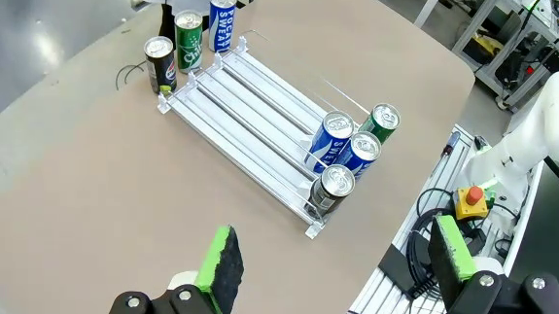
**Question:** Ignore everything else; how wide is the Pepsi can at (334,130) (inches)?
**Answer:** That'd be about 1.9 inches.

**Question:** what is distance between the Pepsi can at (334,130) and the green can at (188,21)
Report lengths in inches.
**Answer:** Around 13.2 inches, point to point.

